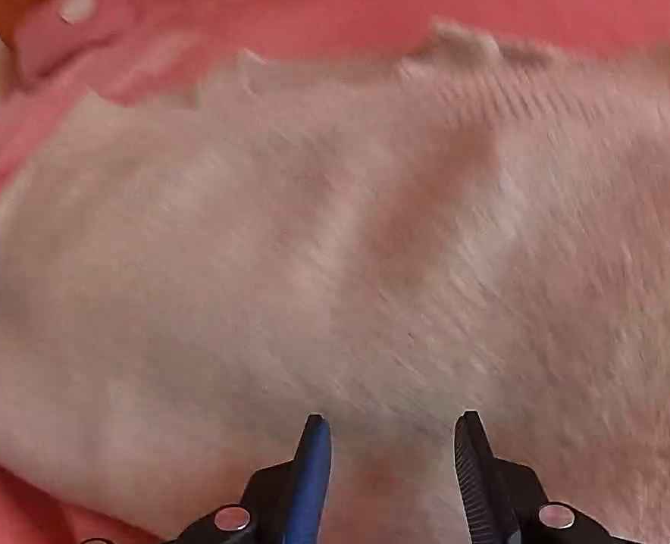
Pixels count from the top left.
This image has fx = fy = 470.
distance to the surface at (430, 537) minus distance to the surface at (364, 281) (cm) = -4.4
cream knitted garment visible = Yes.
